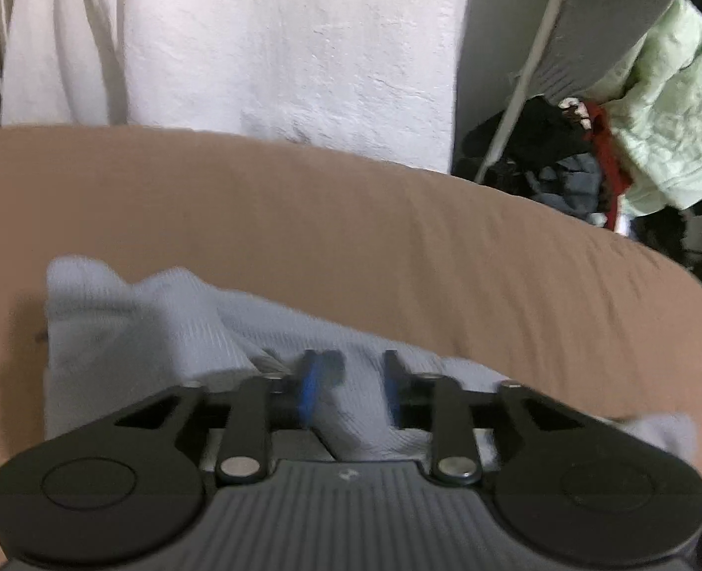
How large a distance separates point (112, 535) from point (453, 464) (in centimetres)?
6.4

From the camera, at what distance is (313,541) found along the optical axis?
0.159 feet

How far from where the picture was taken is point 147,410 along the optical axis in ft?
0.272

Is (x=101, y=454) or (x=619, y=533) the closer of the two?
(x=619, y=533)

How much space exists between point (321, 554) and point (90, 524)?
0.135ft

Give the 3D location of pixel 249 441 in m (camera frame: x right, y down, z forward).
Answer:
(-0.021, 0.032, 0.071)

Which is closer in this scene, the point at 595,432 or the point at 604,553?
the point at 604,553

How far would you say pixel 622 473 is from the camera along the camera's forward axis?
0.173ft

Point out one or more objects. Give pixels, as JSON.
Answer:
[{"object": "white garment", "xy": [243, 40]}, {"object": "pale green quilted jacket", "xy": [665, 130]}, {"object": "pale grey-blue knit garment", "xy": [143, 324]}]

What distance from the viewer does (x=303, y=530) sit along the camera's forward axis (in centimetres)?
5.0

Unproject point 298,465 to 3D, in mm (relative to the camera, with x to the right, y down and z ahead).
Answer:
(-10, 35, 65)

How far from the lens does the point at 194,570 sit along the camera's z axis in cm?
4.0

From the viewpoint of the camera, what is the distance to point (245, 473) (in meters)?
0.062

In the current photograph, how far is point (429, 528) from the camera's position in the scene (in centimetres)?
5.0

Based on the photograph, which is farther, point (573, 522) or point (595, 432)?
point (595, 432)

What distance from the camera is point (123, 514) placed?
4.7cm
